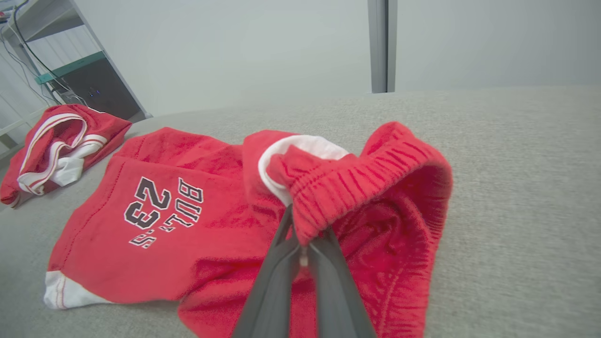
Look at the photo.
Estimate the camera's range to the spot at <49, 321>. 167 millimeters
Is the spot at <82, 306> in excess of 100 millimeters from the lens? Yes
The spot at <435, 293> — depth? 116 millimeters
